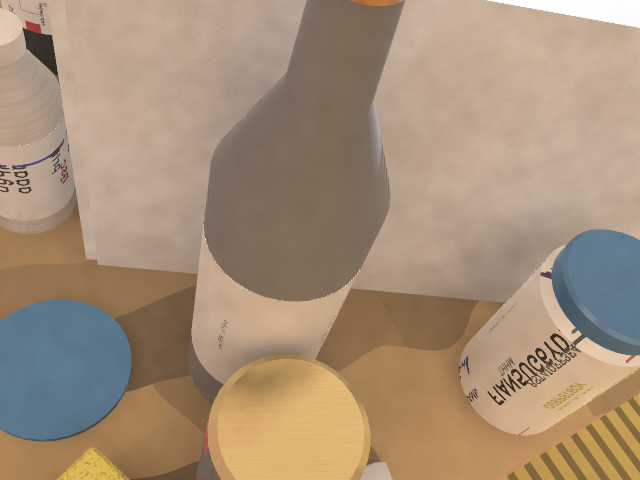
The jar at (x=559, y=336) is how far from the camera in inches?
approximately 13.5 inches

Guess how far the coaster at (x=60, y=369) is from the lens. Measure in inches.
approximately 15.5 inches

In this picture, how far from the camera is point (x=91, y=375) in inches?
approximately 15.5 inches

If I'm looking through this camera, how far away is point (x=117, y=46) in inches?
approximately 11.4 inches

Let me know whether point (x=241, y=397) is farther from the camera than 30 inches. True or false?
false

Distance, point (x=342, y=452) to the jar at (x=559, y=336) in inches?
approximately 5.2 inches

